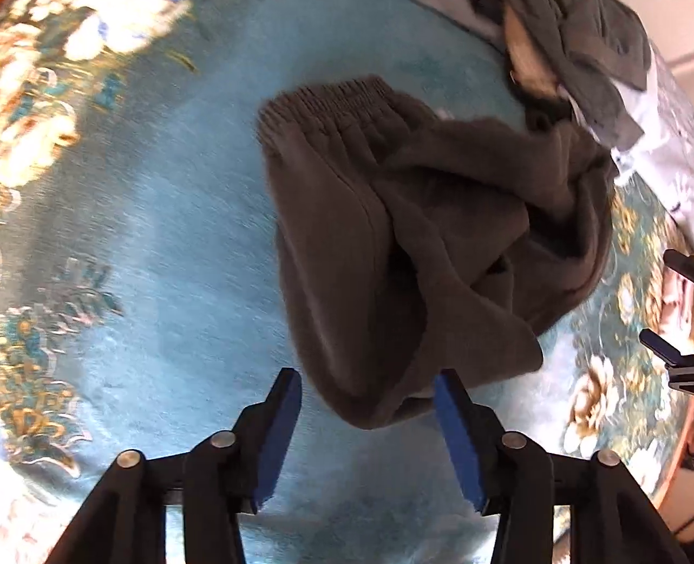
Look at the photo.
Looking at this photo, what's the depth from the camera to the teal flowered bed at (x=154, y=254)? Approximately 252 millimeters.
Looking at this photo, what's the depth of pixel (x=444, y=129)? Approximately 257 millimeters.
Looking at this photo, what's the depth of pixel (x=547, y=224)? Approximately 316 millimeters.
